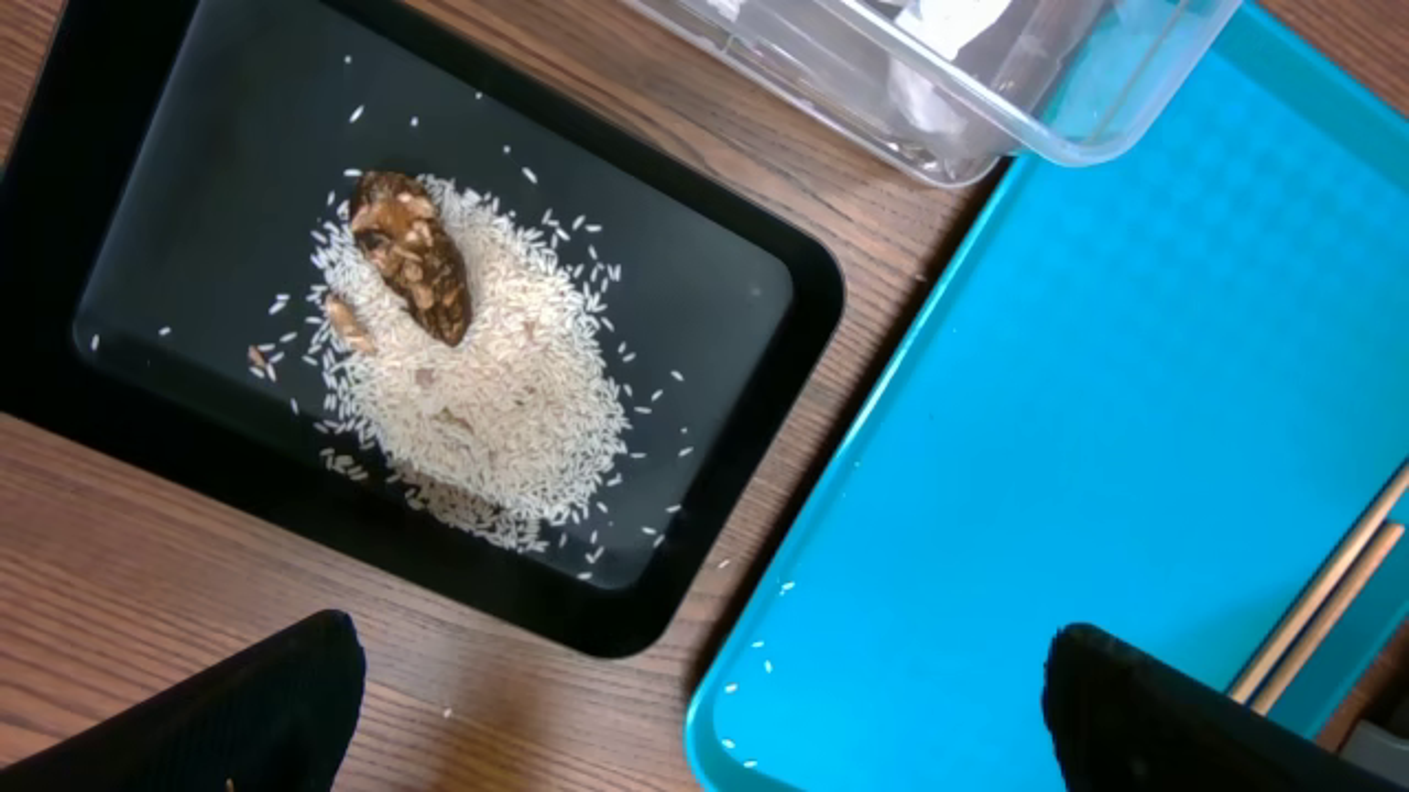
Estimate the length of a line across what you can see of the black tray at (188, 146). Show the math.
True size ≈ 20.1 cm
Endpoints: (298, 530), (495, 62)
Size in the image = √((495 − 298)² + (530 − 62)²) = 508 px
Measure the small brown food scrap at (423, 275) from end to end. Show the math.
True size ≈ 7.0 cm
Endpoints: (368, 172), (458, 341)
Size in the image = √((458 − 368)² + (341 − 172)²) = 191 px
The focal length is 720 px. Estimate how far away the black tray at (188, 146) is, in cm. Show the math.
Distance = focal length × true size / size in the image = 720 × 20.1 / 508 = 28.5 cm
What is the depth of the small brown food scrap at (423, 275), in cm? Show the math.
Distance = focal length × true size / size in the image = 720 × 7.0 / 191 = 26.4 cm
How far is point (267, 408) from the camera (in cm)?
28.7
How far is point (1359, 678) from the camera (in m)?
0.376
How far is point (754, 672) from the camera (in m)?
0.338
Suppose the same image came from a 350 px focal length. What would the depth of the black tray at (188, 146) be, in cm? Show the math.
Distance = focal length × true size / size in the image = 350 × 20.1 / 508 = 13.8 cm
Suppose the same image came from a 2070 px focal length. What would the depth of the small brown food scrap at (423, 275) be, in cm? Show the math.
Distance = focal length × true size / size in the image = 2070 × 7.0 / 191 = 75.9 cm
